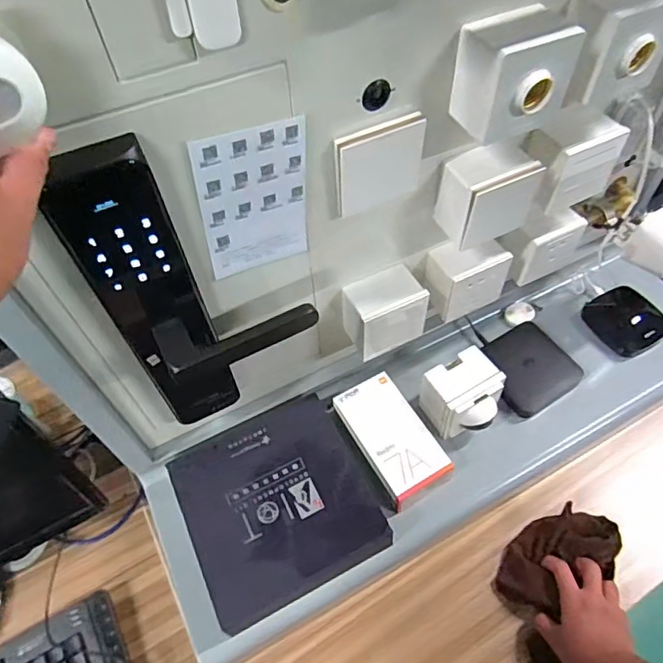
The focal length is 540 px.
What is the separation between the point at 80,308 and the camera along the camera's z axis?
47.4 cm

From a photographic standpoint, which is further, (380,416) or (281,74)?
(380,416)

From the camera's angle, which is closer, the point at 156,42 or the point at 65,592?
the point at 156,42

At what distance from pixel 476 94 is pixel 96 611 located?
0.70m

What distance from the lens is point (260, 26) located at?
362mm

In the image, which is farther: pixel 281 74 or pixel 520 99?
pixel 520 99

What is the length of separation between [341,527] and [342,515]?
13 mm

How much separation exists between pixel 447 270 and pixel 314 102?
11.43 inches

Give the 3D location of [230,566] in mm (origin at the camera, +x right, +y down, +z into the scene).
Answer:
(-108, 253, 599)

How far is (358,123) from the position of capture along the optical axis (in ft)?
1.51

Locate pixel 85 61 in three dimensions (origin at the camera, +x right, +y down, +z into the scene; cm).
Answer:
(-14.9, -16.4, 33.3)

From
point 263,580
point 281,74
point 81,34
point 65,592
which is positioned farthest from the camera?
point 65,592

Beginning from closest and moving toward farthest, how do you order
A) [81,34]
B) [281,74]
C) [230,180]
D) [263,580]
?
[81,34]
[281,74]
[230,180]
[263,580]

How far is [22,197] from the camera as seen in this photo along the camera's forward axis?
0.29 meters

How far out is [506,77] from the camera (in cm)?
42.2

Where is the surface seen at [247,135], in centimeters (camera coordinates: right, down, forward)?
(-6.5, -15.3, 42.2)

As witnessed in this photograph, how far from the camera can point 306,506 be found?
0.63 meters

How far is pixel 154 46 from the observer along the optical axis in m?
0.35

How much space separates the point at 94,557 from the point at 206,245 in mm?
456

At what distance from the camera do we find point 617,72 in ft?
1.58

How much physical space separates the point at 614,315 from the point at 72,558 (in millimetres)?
822

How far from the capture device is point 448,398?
65.6 centimetres

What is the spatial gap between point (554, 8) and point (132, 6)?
0.35 metres
